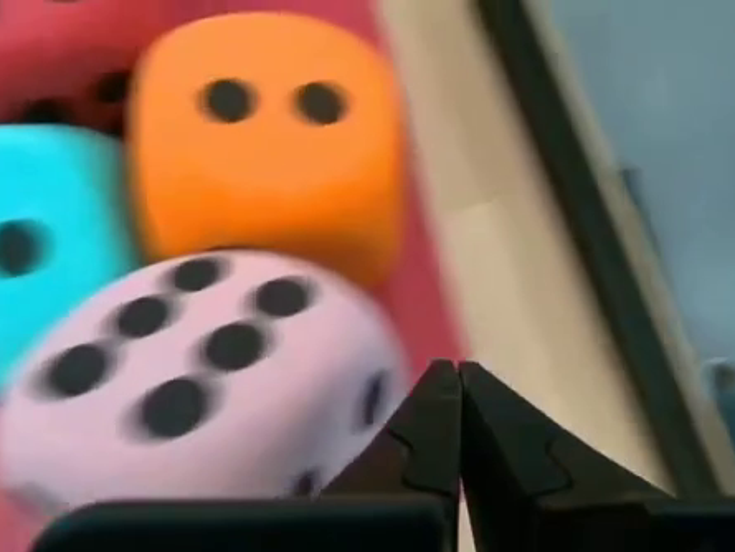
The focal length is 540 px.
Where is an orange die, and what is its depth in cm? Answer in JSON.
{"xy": [268, 108], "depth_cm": 12.3}
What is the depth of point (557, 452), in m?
0.068
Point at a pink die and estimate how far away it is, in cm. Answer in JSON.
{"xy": [212, 387], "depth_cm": 9.3}
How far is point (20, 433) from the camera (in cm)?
8.8
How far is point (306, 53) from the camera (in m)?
0.130
